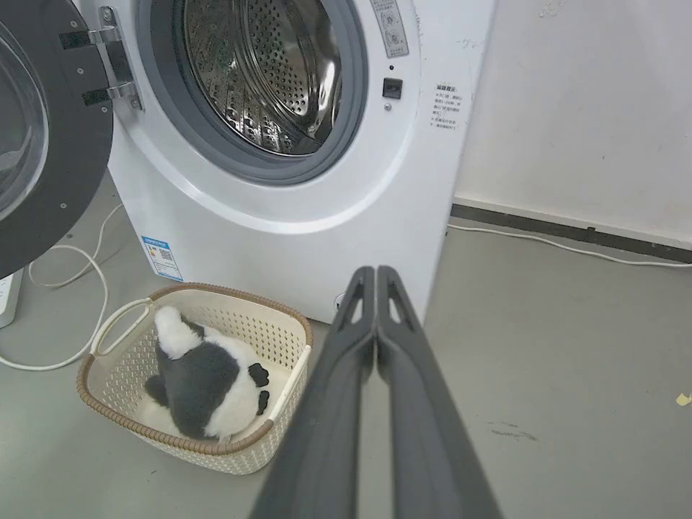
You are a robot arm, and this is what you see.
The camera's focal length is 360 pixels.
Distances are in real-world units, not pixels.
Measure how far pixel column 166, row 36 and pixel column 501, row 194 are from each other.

Close to 84.0 cm.

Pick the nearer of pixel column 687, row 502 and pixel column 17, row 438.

Pixel column 687, row 502.

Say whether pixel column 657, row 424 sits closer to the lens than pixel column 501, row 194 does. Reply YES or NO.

YES

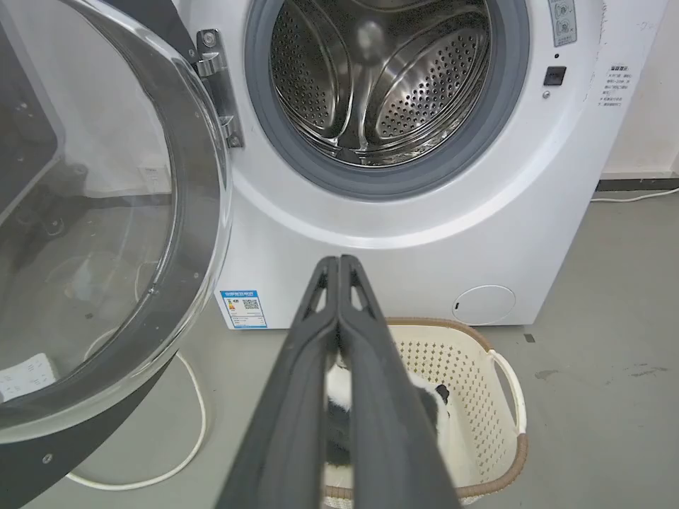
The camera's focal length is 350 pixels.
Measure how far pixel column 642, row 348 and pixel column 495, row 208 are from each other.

Close to 45.7 cm.

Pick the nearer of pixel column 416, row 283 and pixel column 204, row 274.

Pixel column 204, row 274.

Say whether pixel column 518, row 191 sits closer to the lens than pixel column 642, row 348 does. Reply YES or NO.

YES

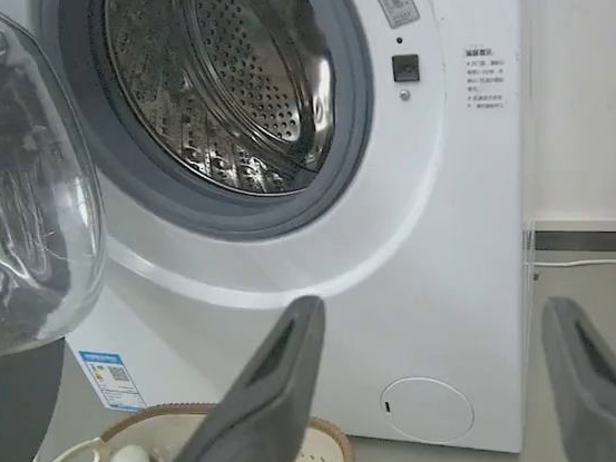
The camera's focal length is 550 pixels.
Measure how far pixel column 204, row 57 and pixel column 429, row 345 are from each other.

Close to 49.1 cm.

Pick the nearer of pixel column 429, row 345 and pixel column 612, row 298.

Pixel column 429, row 345.

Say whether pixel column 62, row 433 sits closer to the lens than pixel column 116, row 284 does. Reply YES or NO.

NO

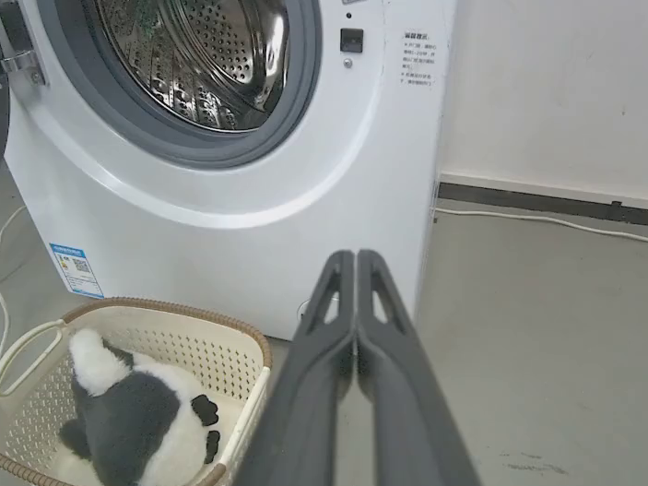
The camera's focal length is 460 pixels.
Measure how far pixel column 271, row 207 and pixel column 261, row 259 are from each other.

Close to 8.1 cm.

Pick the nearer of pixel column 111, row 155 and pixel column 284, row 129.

Pixel column 284, row 129.

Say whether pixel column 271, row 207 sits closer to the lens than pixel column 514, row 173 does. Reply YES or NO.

YES

